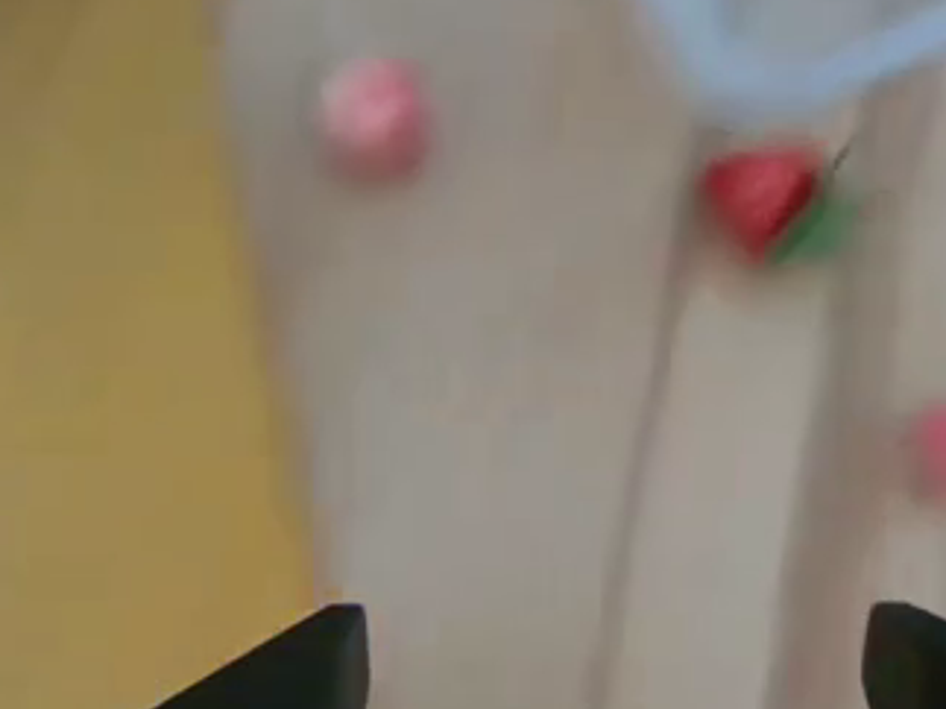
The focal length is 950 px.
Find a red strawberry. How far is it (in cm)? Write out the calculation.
Position in the image: (760, 186)
Edges: (723, 229), (800, 148)
Span in pixels = √((800 - 723)² + (229 - 148)²) = 112 px
Physical span ≈ 3.1 cm
Distance from the camera = focal length × physical span / span in pixels = 950 × 3.1 / 112 = 26.3 cm
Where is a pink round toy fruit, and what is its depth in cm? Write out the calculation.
Position in the image: (376, 118)
Edges: (320, 118), (426, 118)
Span in pixels = 426 - 320 = 106 px
Physical span ≈ 3.0 cm
Distance from the camera = focal length × physical span / span in pixels = 950 × 3.0 / 106 = 26.9 cm
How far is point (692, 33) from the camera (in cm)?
28.2
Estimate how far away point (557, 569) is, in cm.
25.3
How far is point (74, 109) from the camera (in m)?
0.26
